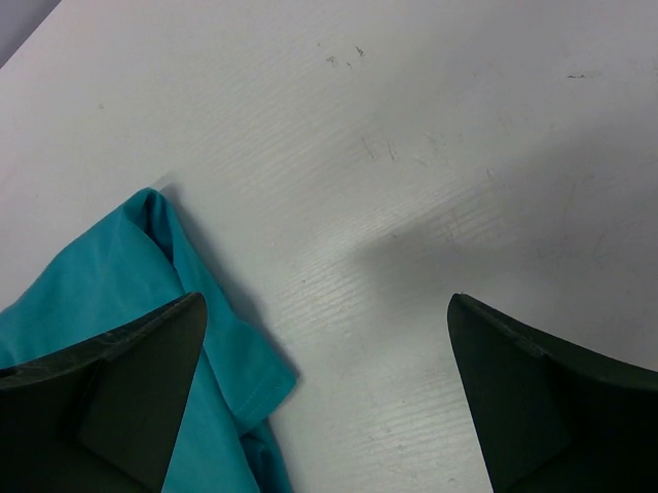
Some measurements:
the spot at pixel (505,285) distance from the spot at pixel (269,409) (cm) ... 15
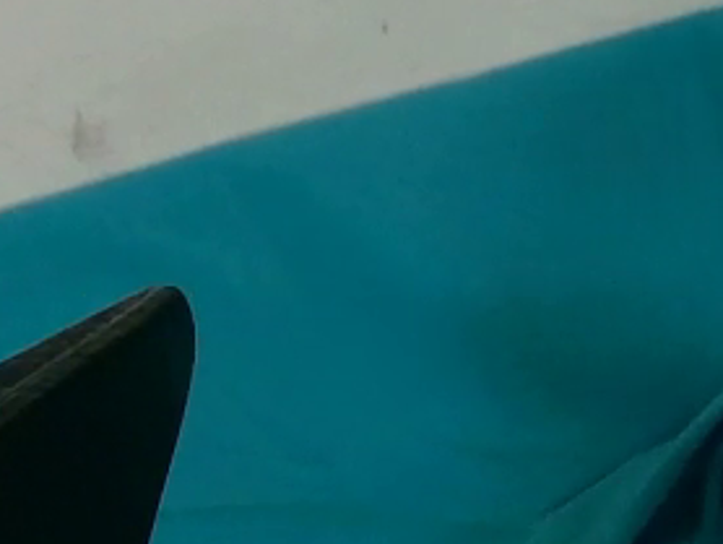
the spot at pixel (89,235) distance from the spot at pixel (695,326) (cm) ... 17
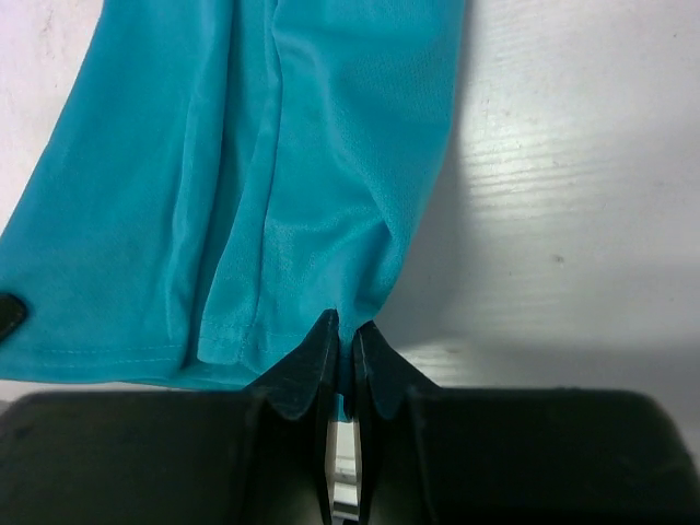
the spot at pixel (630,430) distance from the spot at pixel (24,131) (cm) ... 41
